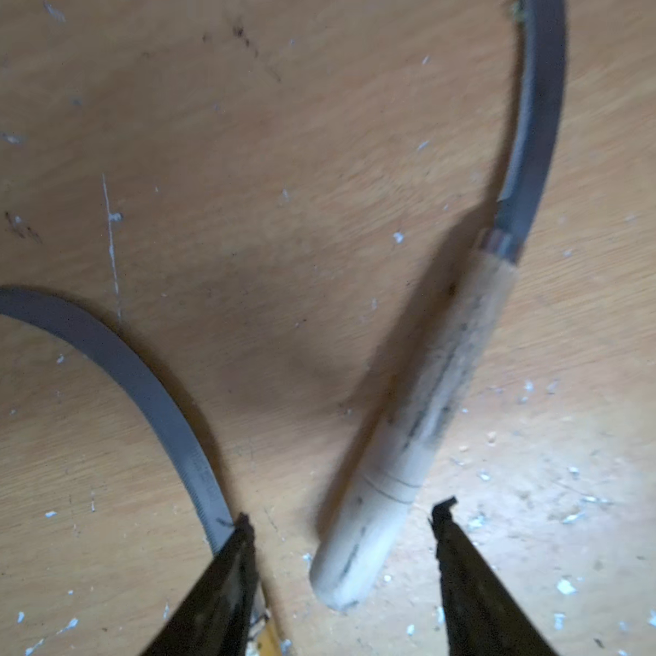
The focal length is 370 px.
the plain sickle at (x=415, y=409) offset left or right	0.026 m right
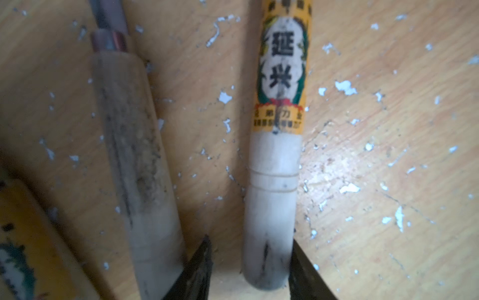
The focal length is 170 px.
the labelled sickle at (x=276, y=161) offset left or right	0.013 m right
